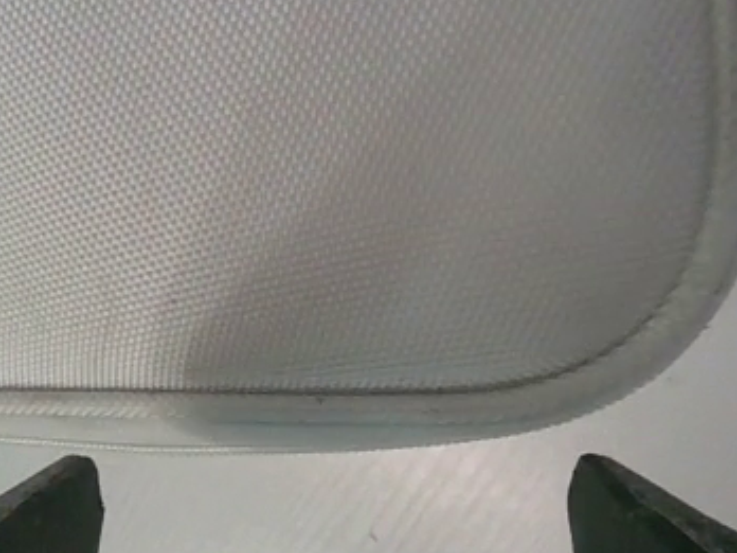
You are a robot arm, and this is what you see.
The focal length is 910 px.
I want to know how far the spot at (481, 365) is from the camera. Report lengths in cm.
About 13.7 centimeters.

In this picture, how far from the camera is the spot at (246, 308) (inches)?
About 5.8 inches.

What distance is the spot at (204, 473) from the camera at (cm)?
About 27.7 centimeters.

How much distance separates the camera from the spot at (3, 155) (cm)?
About 16.1 centimeters.

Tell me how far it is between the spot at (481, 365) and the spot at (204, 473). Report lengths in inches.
About 6.4 inches.

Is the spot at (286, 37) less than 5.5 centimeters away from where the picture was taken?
No.

